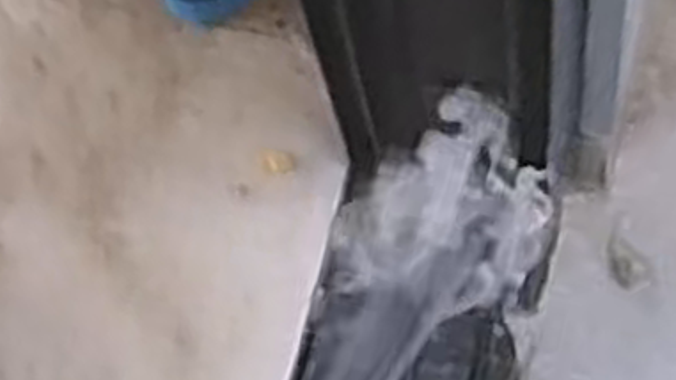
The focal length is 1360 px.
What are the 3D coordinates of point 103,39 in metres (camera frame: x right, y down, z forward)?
(-0.131, -0.084, 0.760)

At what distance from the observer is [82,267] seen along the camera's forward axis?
0.707 m

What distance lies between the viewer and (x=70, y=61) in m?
0.758

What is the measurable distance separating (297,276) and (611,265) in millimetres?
172

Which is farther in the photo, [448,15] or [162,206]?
[162,206]

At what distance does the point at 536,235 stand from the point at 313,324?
4.79 inches

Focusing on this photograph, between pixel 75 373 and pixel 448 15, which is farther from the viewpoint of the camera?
pixel 75 373

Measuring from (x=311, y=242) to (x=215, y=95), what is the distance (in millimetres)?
103

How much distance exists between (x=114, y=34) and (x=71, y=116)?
0.175 ft

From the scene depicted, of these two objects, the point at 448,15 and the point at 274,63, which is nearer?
the point at 448,15

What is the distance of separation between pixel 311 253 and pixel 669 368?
0.648 ft

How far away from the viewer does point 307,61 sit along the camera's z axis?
73.9cm

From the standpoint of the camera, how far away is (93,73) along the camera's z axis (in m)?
0.752

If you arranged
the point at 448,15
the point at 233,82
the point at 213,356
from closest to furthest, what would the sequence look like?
the point at 448,15, the point at 213,356, the point at 233,82

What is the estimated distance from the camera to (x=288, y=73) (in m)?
0.737

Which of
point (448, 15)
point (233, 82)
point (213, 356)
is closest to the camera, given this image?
point (448, 15)

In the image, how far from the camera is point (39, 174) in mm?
736

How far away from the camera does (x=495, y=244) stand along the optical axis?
2.179ft

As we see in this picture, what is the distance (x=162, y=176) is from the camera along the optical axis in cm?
72.3

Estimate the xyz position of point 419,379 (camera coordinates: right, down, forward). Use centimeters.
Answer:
(4.2, 9.7, 69.3)

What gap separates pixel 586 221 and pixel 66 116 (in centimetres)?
29.0

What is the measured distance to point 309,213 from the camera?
0.705 metres

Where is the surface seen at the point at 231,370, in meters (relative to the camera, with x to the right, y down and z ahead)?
(-0.053, 0.089, 0.669)
